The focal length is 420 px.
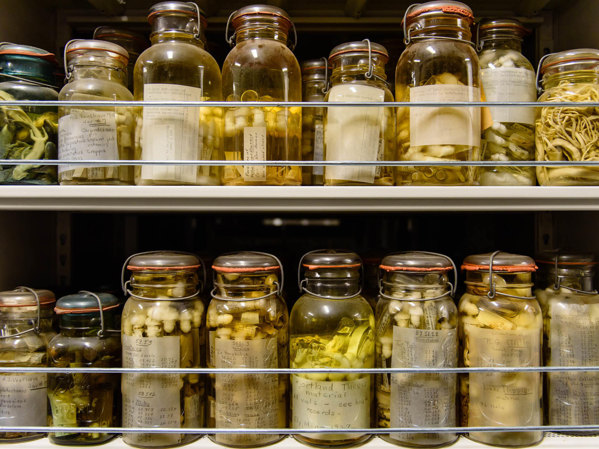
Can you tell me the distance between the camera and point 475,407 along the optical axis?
67 cm

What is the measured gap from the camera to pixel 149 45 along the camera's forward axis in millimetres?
962

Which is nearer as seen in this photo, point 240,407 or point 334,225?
point 240,407

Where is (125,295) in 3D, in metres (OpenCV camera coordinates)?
(-0.29, 0.12, 0.70)

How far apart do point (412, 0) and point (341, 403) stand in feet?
2.68

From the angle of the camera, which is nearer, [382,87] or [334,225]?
[382,87]

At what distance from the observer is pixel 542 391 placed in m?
0.69

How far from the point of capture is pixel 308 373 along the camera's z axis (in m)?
0.65

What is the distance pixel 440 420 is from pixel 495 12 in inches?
33.6

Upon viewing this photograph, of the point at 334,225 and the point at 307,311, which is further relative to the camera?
the point at 334,225

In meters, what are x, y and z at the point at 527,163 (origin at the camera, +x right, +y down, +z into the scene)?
(0.35, -0.09, 0.64)

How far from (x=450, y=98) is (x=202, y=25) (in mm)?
448

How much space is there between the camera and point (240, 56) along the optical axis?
0.71m

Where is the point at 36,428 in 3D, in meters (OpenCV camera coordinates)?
(-0.39, 0.30, 0.63)

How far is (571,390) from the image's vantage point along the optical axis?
0.68 metres

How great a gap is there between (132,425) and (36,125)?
0.51 m

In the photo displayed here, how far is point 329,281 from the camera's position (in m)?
0.70

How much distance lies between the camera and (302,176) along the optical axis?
29.1 inches

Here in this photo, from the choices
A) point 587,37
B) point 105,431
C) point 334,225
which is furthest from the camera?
point 334,225

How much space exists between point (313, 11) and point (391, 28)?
0.18 metres

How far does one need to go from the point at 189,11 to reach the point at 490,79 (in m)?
0.53

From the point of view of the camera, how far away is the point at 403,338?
0.66 metres

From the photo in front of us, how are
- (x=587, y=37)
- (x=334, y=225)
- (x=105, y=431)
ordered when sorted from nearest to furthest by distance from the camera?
(x=105, y=431)
(x=587, y=37)
(x=334, y=225)
